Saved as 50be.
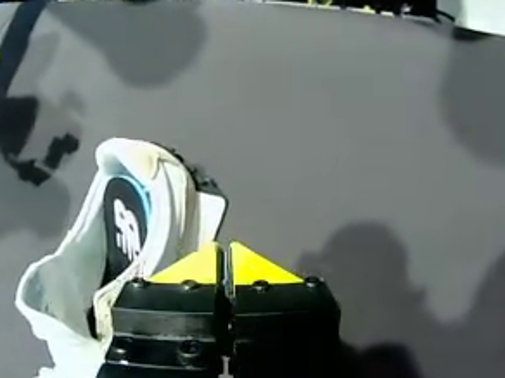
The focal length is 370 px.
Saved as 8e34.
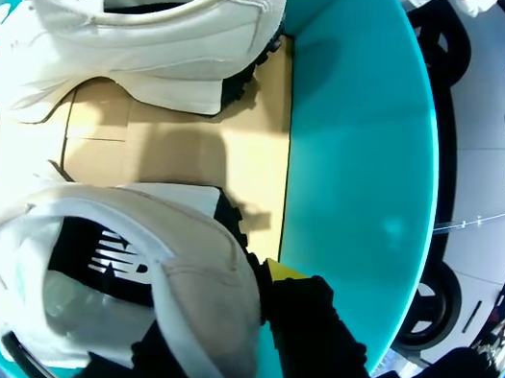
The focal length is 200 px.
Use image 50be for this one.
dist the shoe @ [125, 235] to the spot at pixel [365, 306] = 20cm
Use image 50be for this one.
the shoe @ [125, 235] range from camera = 28cm
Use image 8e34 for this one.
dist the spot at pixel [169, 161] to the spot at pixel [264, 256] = 12cm
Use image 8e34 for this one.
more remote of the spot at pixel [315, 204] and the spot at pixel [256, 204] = the spot at pixel [256, 204]
